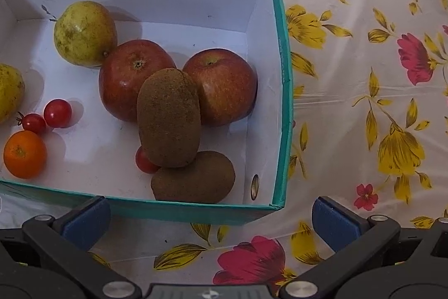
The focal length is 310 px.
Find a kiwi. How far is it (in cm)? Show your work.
Pixel: (204, 181)
Opposite edges: (152, 176), (235, 176)
Apparent size = 235 - 152 = 83 px
Real size: about 6.5 cm
Distance = focal length * real size / apparent size = 310 * 6.5 / 83 = 24.3 cm
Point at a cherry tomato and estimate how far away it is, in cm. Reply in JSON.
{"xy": [59, 110], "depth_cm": 25.8}
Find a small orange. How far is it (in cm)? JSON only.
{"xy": [24, 153], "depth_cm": 22.6}
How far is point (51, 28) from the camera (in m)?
0.314
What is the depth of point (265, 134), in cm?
22.5
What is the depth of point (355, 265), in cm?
6.2
